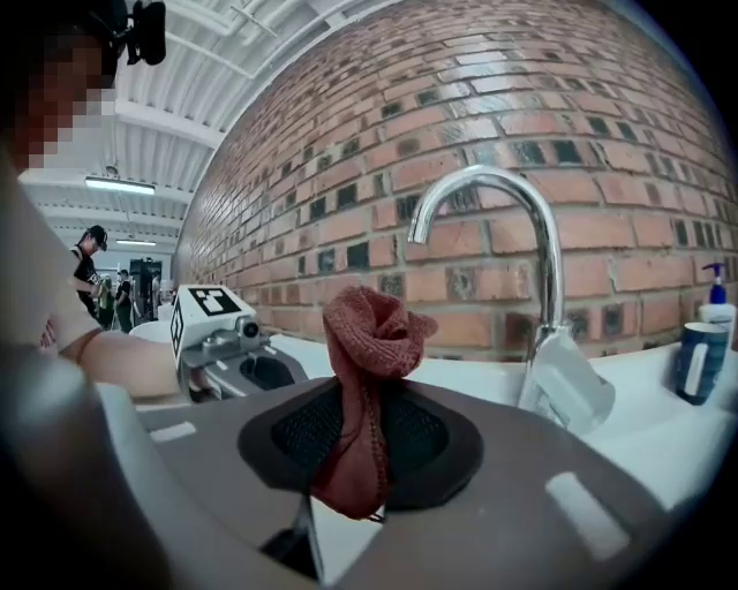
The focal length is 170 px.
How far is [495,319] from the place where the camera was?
0.648 feet

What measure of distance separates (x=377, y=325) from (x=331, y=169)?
38.4cm

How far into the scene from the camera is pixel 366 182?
292 mm

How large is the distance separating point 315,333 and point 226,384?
256 millimetres

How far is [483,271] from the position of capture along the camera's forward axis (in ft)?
0.67

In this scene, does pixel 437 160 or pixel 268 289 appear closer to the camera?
pixel 437 160

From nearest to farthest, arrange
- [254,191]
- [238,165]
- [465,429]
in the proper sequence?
[465,429], [254,191], [238,165]

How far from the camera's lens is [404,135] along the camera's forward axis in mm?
251

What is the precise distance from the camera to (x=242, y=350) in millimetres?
157

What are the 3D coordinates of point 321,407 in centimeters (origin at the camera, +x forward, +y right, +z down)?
(7.5, -2.3, 5.7)

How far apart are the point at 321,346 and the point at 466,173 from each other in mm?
354

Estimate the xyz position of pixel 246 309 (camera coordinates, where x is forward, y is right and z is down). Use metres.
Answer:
(0.187, -0.148, 0.022)

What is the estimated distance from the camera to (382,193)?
0.28 metres

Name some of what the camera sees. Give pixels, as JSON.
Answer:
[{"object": "faucet", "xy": [550, 254]}, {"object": "cloth", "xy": [367, 369]}]

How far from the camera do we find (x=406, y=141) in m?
0.25

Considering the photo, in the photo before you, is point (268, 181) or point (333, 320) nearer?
point (333, 320)

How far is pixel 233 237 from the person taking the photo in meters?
0.61

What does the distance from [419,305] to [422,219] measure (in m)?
0.13
